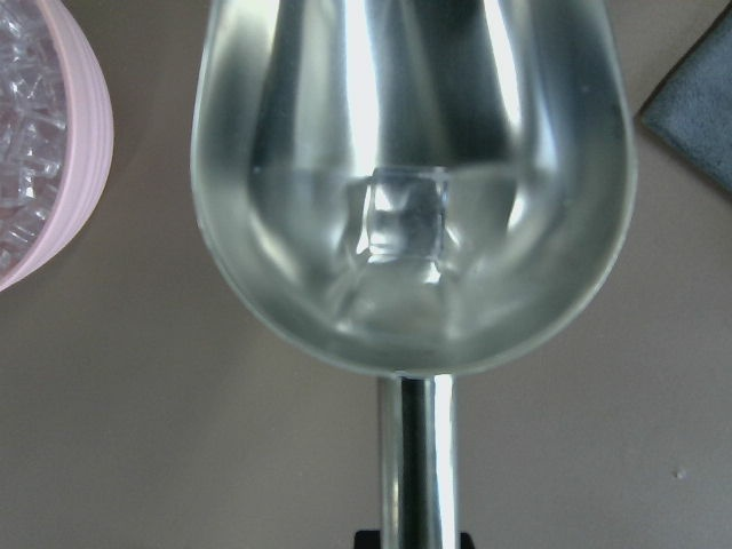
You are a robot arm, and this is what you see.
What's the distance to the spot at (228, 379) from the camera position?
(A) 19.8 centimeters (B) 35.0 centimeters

(B) 35.0 centimeters

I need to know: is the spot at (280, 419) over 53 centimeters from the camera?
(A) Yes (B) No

(B) No

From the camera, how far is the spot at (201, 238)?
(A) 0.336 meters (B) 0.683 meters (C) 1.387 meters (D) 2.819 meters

(A) 0.336 meters

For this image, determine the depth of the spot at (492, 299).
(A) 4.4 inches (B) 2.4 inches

(A) 4.4 inches

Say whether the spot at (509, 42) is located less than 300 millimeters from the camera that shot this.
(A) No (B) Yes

(B) Yes

